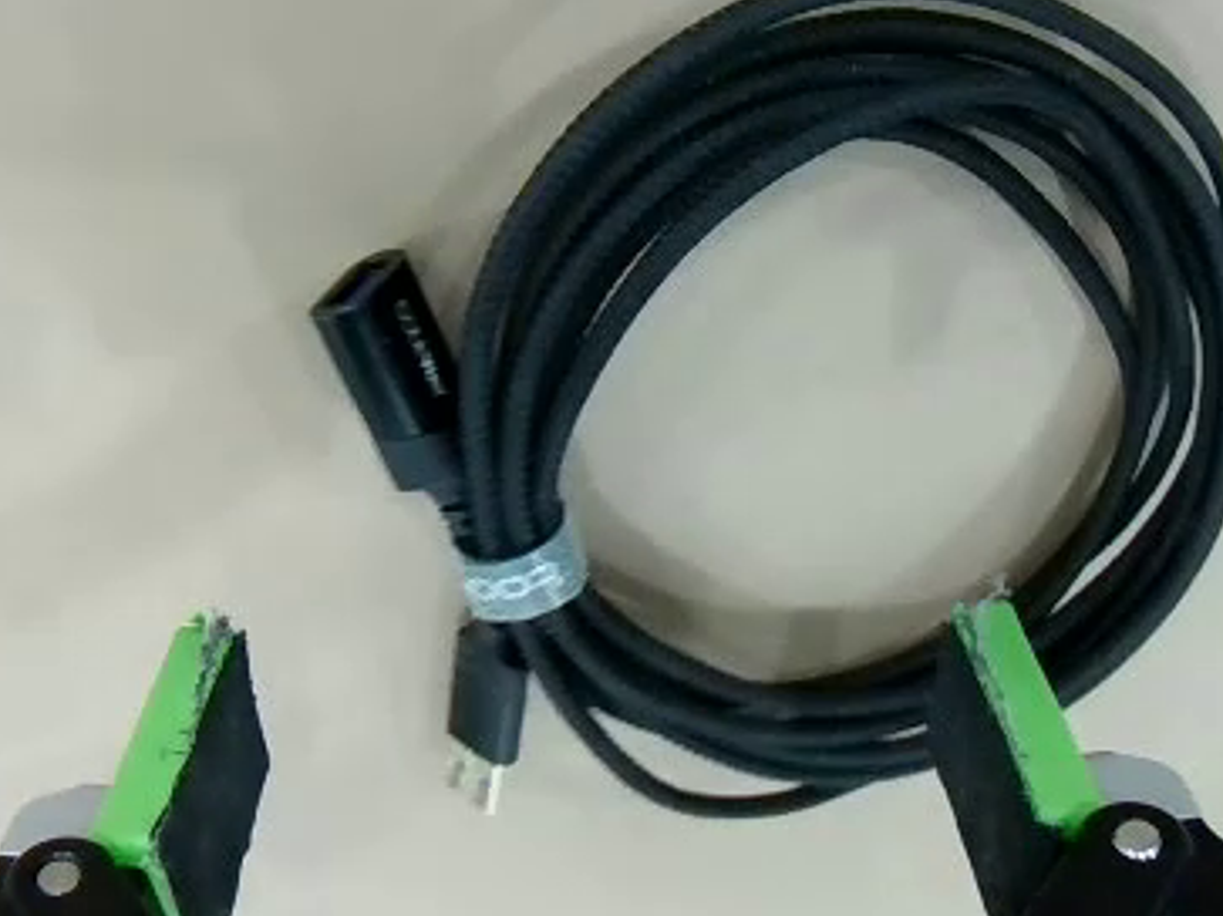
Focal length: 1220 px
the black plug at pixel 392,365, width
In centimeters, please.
The black plug at pixel 392,365: about 1.4 cm.
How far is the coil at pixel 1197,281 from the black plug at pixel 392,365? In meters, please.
About 0.122 m, straight-line.
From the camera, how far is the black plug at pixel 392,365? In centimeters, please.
The depth is 16.0 cm.
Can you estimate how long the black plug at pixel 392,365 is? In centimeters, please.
Looks like 3.8 cm.
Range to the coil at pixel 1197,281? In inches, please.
6.9 in.
